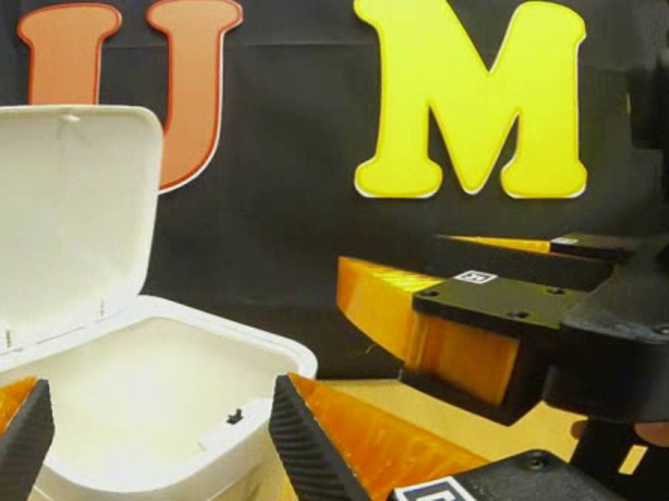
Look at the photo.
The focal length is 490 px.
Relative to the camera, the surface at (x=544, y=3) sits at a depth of 543 mm.
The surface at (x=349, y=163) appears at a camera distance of 570 mm.
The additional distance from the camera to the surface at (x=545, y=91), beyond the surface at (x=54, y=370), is 280 mm.
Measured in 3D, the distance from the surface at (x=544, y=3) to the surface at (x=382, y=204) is 397 mm.
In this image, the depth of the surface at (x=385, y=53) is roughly 536 mm.
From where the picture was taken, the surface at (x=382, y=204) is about 589 mm away.
